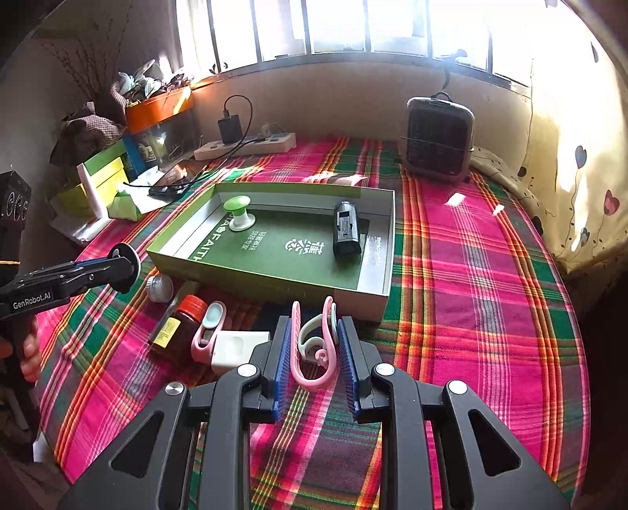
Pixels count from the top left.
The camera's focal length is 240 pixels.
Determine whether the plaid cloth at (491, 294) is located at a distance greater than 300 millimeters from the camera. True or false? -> False
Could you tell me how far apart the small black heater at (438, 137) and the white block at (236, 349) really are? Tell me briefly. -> Estimated: 379 millimeters.
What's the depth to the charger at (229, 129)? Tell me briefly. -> About 486 millimeters.
